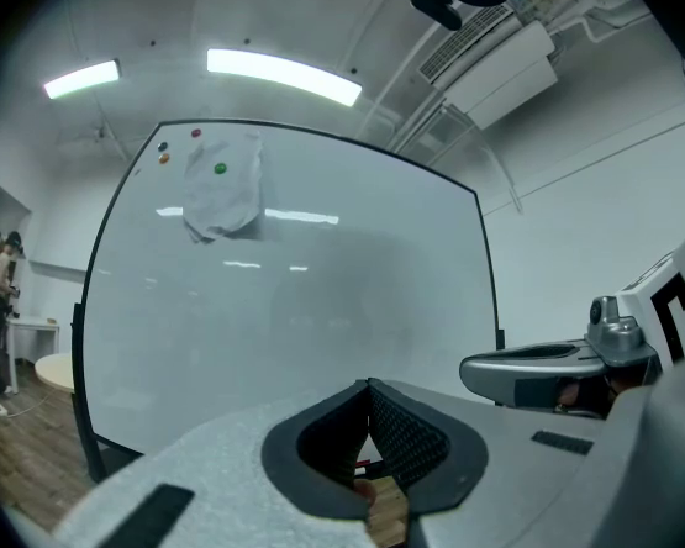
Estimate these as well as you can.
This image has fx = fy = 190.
What is the distance between the point at column 301, row 221 and the point at column 385, row 167, measured point to point in cm? Answer in JSON. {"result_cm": 33.1}
What's the distance to the point at column 441, row 243 from the camera position in cm? Answer in JSON. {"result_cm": 51.6}
What's the camera depth reading for the point at column 305, row 222 in cm? Answer in JSON. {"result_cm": 42.1}
depth from camera for the point at column 273, row 240
In cm, please. Answer in JSON. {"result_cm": 39.3}
Tell me the distance from the viewpoint to the point at column 491, row 246. In cm, please. Answer in JSON. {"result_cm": 127.9}
